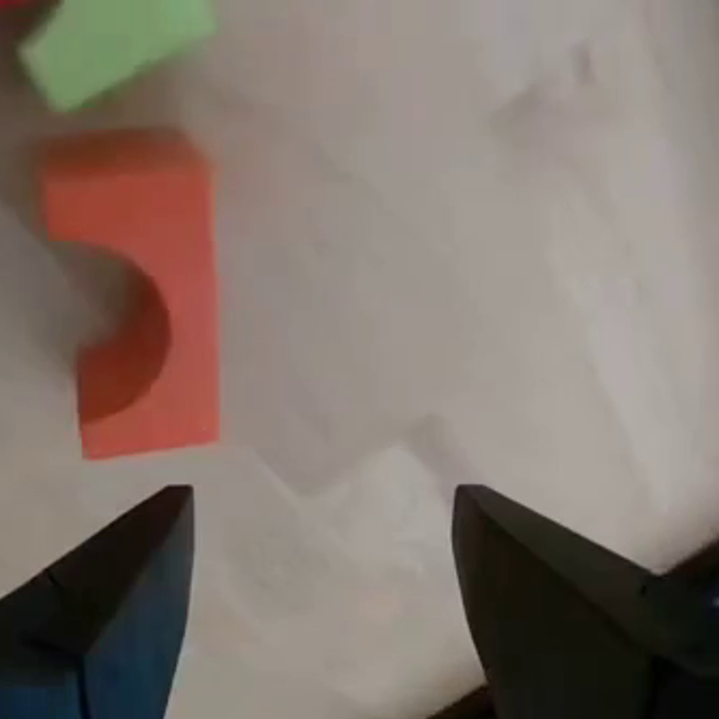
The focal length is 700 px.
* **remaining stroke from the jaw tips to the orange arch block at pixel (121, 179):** 24 mm
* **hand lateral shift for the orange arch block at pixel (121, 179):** Left by 33 mm
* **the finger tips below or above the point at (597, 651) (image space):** Above
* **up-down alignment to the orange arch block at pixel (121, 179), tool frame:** Up by 48 mm
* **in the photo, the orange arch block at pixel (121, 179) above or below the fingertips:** Above
